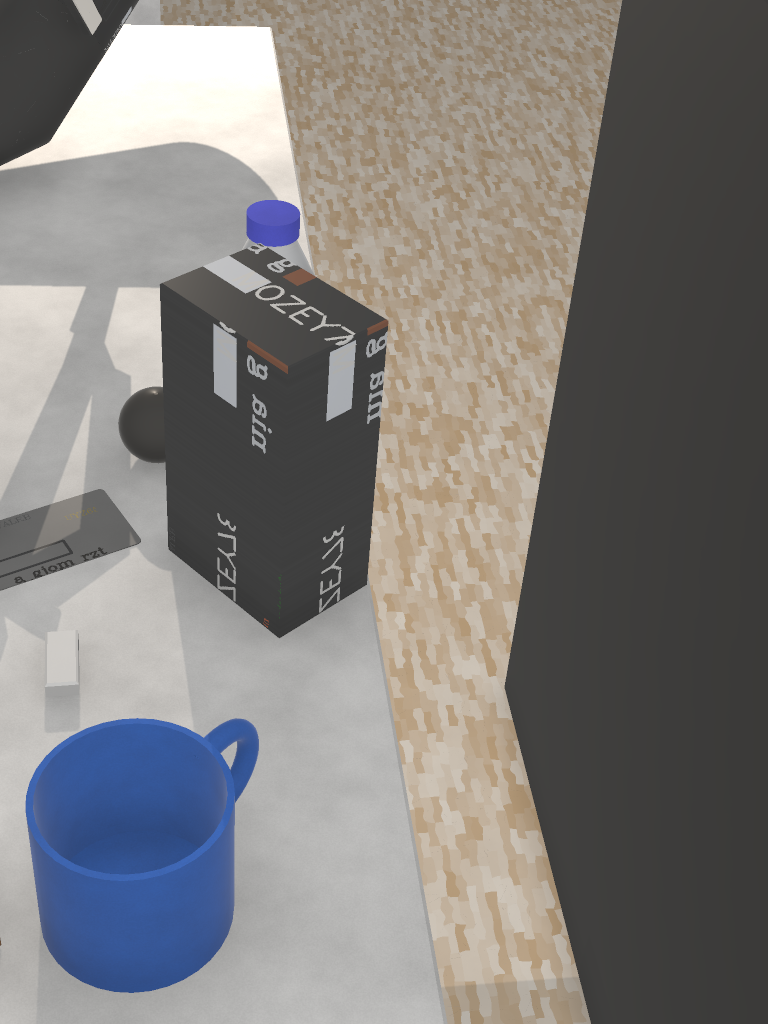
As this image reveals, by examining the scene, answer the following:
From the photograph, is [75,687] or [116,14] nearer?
[75,687]

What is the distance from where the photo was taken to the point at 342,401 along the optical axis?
0.718 metres

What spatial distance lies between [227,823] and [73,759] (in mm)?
79

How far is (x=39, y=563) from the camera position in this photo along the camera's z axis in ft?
2.678

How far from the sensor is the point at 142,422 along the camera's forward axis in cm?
86.1

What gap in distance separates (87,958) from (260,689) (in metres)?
0.183

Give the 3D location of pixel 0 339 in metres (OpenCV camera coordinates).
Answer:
(-0.252, -0.113, 0.981)

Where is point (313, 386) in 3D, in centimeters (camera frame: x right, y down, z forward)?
(-3.3, -5.8, 69.6)

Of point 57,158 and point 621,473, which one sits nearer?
point 57,158

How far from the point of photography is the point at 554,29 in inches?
153.45

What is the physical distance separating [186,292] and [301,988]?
324 millimetres

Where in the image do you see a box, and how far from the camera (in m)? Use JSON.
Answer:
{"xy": [271, 433], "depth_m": 0.707}

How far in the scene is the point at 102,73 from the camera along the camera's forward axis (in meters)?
1.306

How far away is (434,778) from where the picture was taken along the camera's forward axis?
6.332 feet

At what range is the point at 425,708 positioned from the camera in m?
2.023

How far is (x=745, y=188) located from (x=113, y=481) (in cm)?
57.1

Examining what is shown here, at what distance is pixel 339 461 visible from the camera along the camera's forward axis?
0.742m

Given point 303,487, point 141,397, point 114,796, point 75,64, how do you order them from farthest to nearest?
1. point 75,64
2. point 141,397
3. point 303,487
4. point 114,796
